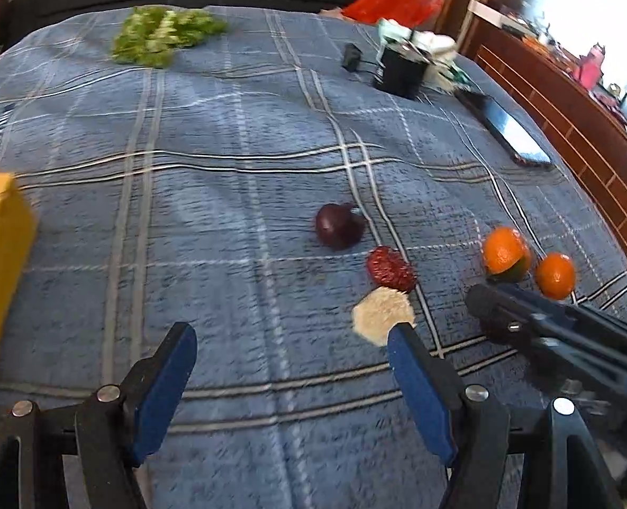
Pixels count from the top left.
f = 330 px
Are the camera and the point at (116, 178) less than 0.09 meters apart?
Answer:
no
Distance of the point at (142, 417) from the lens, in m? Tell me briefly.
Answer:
0.071 meters, roughly.
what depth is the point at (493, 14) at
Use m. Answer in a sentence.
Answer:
The depth is 0.828 meters.
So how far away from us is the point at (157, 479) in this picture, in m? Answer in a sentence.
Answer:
That's 0.101 meters.
